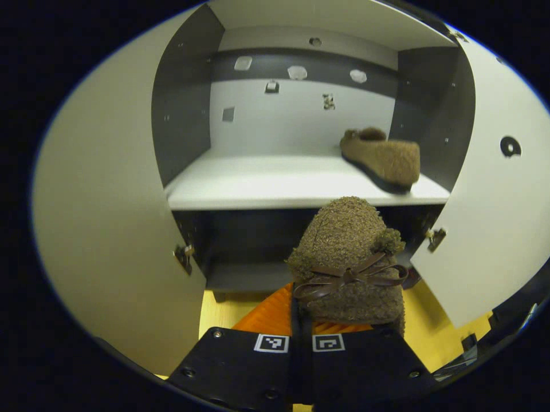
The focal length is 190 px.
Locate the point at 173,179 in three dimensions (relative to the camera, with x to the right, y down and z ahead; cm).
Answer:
(-16.5, -4.6, 25.9)

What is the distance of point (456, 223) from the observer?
0.189 meters

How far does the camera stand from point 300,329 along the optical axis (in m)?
0.075

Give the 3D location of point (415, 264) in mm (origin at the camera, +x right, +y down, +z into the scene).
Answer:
(280, 137, 273)

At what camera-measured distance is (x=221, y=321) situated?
0.310 meters

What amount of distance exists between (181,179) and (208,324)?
1.098ft

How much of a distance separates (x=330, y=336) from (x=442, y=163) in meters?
0.405

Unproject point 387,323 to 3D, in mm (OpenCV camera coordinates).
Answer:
(61, 79, 70)

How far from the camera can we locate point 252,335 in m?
0.067

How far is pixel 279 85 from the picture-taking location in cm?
35.0

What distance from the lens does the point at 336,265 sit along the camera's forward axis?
0.115m

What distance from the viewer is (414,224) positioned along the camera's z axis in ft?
1.062

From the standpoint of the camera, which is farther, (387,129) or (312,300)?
(387,129)

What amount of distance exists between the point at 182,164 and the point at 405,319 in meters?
0.595

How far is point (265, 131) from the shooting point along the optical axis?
0.424 m

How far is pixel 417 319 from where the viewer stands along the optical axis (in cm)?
25.3

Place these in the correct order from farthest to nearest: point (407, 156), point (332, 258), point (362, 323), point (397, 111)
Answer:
point (397, 111) → point (407, 156) → point (332, 258) → point (362, 323)

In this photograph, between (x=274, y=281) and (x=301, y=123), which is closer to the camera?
(x=274, y=281)

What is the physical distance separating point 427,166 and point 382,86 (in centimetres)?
27.7

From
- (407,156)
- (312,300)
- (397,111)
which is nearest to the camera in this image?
(312,300)

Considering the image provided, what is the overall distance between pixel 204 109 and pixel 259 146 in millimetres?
181

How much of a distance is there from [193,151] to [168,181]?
112 mm

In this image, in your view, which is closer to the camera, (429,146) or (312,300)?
(312,300)
